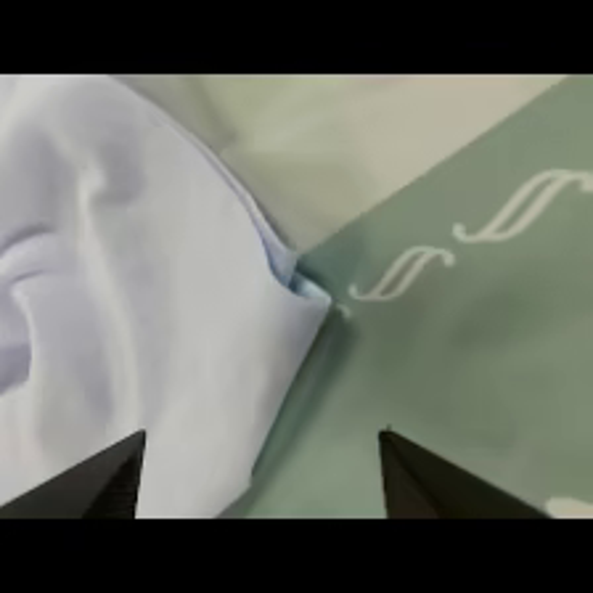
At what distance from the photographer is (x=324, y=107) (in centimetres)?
17.2

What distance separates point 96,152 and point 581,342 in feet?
0.593

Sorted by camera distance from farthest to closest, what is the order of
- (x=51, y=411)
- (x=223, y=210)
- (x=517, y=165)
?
(x=51, y=411)
(x=223, y=210)
(x=517, y=165)

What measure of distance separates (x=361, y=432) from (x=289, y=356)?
0.035 meters

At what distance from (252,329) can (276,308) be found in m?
0.015

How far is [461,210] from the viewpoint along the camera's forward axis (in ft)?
0.516

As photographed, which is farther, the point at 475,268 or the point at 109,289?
the point at 109,289

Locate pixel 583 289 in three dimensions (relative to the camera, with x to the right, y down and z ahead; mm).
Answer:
(78, -9, 145)

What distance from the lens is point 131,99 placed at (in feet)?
0.712

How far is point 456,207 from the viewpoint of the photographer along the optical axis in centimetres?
15.8

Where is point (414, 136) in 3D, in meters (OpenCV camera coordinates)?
(0.041, -0.051, 0.160)

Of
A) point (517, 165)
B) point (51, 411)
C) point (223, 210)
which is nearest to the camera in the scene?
point (517, 165)

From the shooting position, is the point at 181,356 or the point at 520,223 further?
the point at 181,356

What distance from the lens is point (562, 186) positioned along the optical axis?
14.1cm

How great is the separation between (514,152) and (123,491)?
13.5cm

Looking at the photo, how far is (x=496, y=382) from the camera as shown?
16.6 centimetres

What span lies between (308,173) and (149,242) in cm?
7.9

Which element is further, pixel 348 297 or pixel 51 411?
pixel 51 411

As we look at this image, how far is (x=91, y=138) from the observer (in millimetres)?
234

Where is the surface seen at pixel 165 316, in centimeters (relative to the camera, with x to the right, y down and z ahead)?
(-3.7, -0.5, 24.5)

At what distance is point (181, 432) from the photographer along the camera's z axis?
0.265m

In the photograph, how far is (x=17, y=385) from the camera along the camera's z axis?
1.088 ft

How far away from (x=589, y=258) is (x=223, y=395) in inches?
5.47
